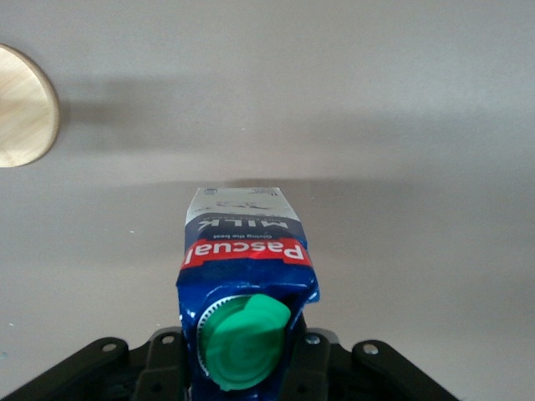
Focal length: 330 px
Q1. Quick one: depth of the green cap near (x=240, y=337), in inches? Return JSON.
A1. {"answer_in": 4.5}

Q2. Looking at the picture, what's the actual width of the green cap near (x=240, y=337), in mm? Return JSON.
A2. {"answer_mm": 36}

